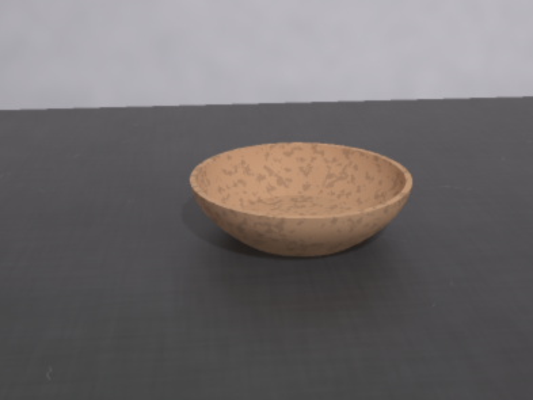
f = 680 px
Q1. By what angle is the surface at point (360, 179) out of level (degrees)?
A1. 53°

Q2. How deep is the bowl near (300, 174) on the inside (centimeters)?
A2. 2.0 centimetres

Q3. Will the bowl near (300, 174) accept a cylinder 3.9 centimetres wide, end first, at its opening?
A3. Yes

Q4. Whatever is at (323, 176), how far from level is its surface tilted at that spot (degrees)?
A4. 50°

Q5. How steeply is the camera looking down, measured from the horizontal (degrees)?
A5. 22°

